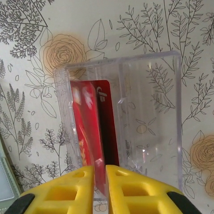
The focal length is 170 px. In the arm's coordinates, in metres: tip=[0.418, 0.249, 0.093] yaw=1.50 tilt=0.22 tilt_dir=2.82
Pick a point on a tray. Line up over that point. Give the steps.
Tray: at (150, 120)
Going straight down, the gripper lands at: (94, 126)
Gap right in the picture ≈ 0.054 m
Gap up in the picture ≈ 0.004 m
Picture right, in the arm's axes = (cos(yaw), sin(yaw)) = (cos(1.50), sin(1.50)) = (0.071, 0.997)
Picture up, in the arm's axes = (-sin(yaw), cos(yaw)) = (-0.997, 0.071)
Move = gap right · picture right + gap up · picture up = 0.054 · (0.071, 0.997) + 0.004 · (-0.997, 0.071) = (0.000, 0.054) m
Target = tip + move = (0.418, 0.249) + (0.000, 0.054) = (0.418, 0.303) m
Length of the move = √(0.000² + 0.054²) = 0.054 m
Lined up before the move (within 0.02 m)? 0.054 ≥ 0.02, so no
